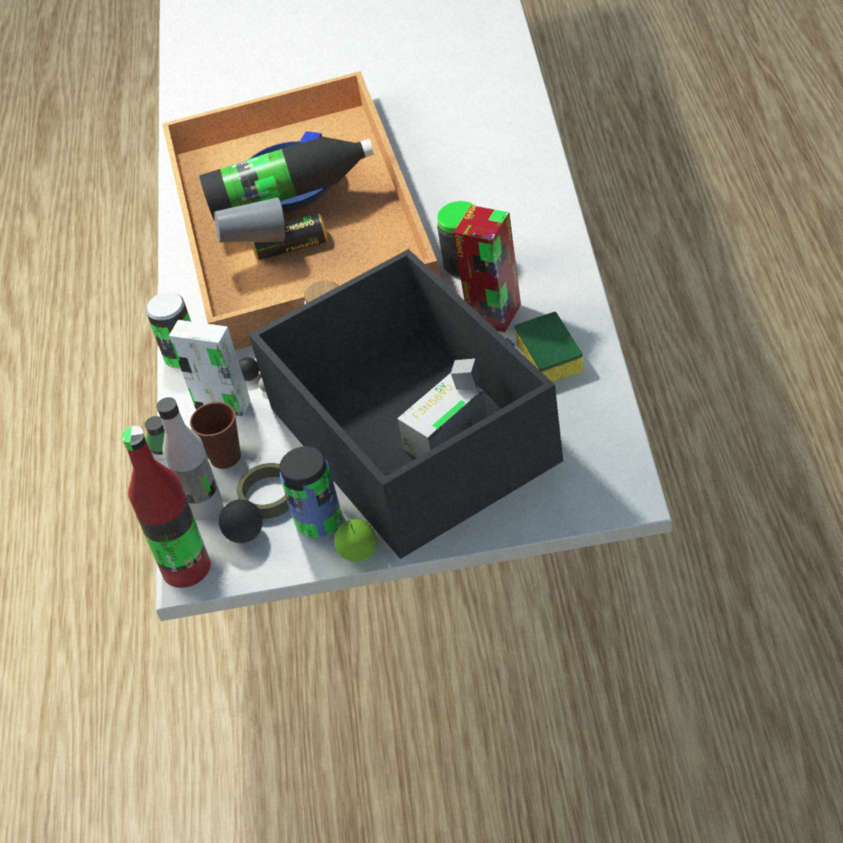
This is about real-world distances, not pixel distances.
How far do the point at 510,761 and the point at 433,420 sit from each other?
781mm

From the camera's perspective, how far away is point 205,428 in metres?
2.489

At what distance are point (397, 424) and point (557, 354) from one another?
280mm

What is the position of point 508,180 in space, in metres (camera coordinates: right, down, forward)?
(0.161, -0.443, 2.887)

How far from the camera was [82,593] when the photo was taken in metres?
3.257

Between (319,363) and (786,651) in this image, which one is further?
(786,651)

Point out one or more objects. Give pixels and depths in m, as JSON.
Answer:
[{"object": "bottle", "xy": [282, 173], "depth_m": 2.788}, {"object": "cube", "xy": [465, 374], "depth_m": 2.405}]

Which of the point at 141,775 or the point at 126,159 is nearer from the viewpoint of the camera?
the point at 141,775

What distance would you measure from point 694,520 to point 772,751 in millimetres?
544

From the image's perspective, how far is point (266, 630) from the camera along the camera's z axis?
123.16 inches

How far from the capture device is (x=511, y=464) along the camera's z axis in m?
2.339

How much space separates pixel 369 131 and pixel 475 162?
239 millimetres

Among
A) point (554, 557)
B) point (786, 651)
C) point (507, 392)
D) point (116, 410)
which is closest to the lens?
point (507, 392)

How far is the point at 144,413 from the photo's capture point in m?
3.594

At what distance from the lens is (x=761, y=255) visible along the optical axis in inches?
144.39

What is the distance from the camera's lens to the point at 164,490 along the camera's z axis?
7.233 ft

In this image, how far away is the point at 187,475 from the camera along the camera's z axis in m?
2.352

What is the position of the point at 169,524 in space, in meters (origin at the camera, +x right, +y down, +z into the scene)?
(-0.360, 0.147, 2.238)
